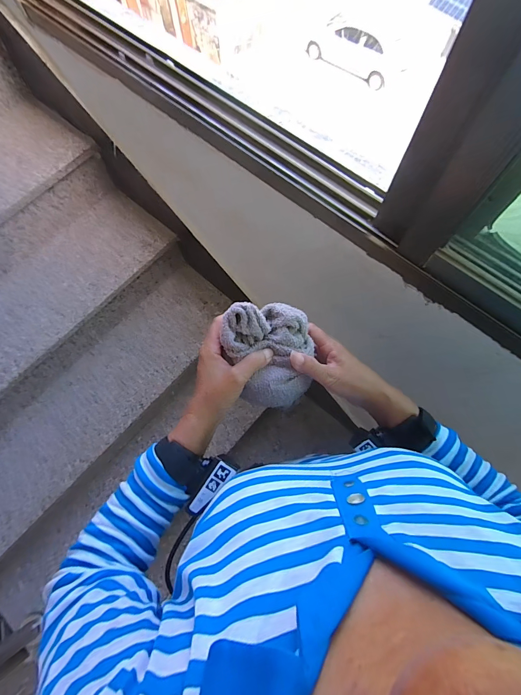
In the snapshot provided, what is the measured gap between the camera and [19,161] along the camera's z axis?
0.89 meters

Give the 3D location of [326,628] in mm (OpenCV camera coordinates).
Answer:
(32, 136, 160)

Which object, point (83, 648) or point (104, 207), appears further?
point (104, 207)

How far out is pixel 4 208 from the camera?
83.6cm

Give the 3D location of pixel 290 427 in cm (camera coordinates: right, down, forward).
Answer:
(11.4, 30.7, 127.3)

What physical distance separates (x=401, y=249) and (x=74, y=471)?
102.1cm

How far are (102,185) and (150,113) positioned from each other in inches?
18.72

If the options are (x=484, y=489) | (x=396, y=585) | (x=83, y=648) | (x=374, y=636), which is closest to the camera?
(x=374, y=636)

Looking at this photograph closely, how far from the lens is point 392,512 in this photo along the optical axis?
0.23 metres

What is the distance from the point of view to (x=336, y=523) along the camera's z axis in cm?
22.7

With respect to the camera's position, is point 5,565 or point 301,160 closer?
point 301,160

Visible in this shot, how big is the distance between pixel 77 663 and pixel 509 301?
53.4 cm

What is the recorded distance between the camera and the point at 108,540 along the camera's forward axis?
1.052 ft

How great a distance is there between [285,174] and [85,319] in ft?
2.34

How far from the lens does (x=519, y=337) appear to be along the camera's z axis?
1.402 feet

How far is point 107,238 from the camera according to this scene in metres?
1.01

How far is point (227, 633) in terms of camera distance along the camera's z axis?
0.589 ft

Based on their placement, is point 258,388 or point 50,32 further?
point 50,32

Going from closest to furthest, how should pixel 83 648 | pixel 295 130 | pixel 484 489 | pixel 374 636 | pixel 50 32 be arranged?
pixel 374 636 < pixel 83 648 < pixel 484 489 < pixel 295 130 < pixel 50 32

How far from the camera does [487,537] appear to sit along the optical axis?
0.21 meters

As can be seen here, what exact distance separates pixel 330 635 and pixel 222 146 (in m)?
0.64

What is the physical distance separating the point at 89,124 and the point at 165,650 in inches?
41.60

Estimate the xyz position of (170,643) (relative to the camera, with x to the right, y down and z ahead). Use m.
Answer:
(-0.054, 0.178, 0.199)
